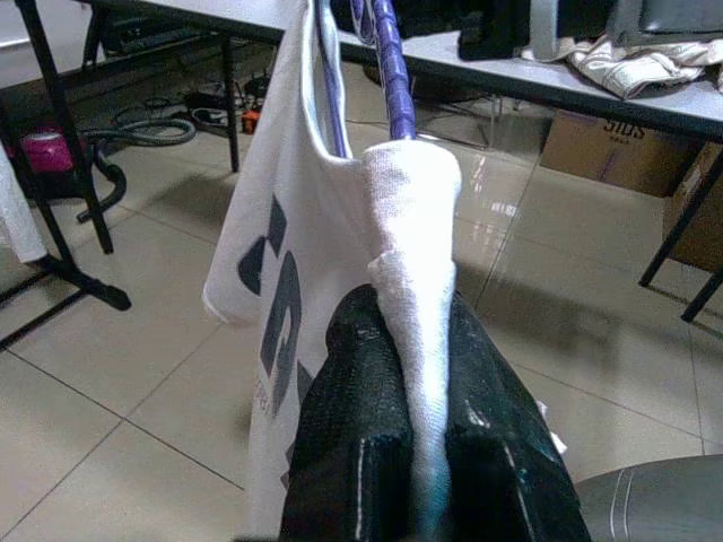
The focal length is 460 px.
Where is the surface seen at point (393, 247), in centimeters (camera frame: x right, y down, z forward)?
(0.4, -0.3, 6.8)

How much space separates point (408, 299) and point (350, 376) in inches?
0.53

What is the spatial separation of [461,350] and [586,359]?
1.249 metres

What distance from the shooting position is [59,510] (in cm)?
77.9

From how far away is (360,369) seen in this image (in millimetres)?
63

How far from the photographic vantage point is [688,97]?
55.3cm

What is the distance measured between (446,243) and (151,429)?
990 mm

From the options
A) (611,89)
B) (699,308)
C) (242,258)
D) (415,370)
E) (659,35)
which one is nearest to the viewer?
(415,370)

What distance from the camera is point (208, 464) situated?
2.841 ft

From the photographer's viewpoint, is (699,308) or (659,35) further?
(699,308)

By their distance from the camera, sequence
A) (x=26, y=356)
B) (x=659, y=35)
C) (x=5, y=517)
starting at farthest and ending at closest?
1. (x=26, y=356)
2. (x=5, y=517)
3. (x=659, y=35)

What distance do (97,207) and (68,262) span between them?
0.153 meters

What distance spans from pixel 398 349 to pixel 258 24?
2.411ft

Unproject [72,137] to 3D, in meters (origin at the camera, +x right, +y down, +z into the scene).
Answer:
(-0.662, -0.298, 1.023)

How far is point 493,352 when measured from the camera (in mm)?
66

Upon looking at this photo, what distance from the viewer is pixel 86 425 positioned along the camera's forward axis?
88.7 cm

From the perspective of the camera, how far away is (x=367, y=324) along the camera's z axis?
0.221ft

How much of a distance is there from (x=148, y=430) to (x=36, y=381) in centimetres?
27.1

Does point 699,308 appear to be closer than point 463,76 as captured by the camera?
No

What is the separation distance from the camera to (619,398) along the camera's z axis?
3.559 feet

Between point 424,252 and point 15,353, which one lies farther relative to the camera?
point 15,353

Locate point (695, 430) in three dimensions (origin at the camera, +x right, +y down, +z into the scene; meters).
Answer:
(0.750, 0.369, 1.040)

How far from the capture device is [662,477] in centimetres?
34.0
